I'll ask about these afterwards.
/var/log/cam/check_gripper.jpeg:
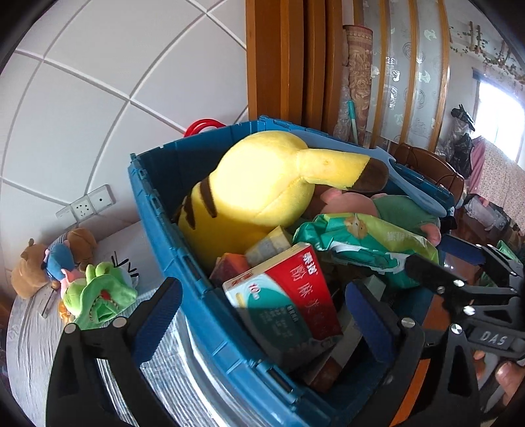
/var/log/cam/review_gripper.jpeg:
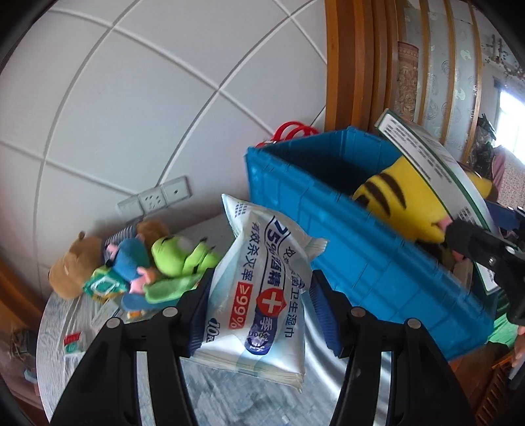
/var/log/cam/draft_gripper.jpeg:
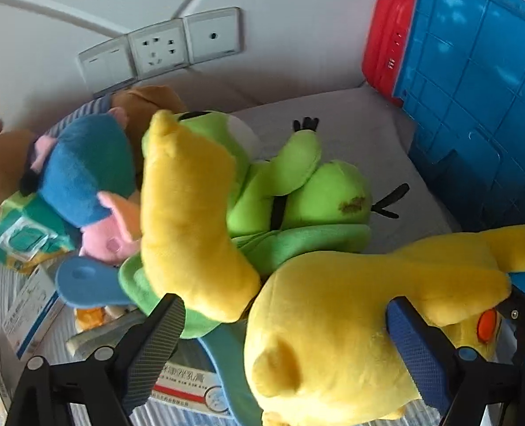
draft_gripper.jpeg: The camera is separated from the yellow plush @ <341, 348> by 0.10 m.
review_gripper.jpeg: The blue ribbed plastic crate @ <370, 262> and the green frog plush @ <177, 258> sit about 0.39 m from each other.
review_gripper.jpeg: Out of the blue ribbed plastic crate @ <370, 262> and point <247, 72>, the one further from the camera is point <247, 72>.
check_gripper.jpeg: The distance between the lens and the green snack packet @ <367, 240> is 0.15 m.
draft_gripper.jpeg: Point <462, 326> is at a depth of 0.12 m.
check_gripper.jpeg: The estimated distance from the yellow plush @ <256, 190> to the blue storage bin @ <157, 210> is 0.12 m.
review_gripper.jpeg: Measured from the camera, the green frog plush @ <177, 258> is 0.43 m away.
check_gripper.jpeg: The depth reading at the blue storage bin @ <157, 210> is 0.21 m.
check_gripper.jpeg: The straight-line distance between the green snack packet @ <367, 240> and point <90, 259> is 0.76 m.
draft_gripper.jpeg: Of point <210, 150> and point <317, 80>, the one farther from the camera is point <317, 80>.
